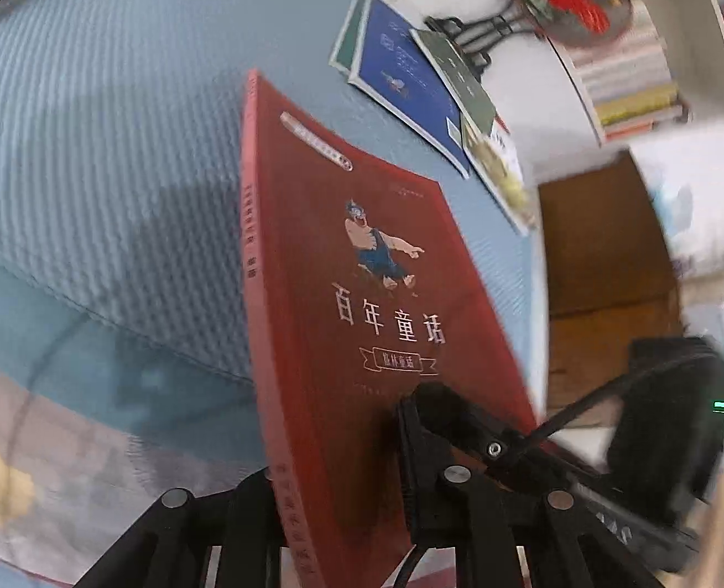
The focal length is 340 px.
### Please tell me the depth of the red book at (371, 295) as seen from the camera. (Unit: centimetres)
15cm

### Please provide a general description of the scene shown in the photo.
A black gripper is at a red book with Chinese characters and an illustrated figure on its cover. Several other thin books lie on the blue textured surface behind it. In the blurred background on the right are a brown, box-like object and a row of items with differently coloured edges.

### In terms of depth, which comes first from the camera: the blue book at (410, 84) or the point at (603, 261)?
the blue book

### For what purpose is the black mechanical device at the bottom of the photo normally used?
Gripping and holding objects

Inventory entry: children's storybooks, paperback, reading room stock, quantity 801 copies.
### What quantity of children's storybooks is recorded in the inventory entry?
801 copies

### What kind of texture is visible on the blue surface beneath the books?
A fine, repeating woven or ribbed texture

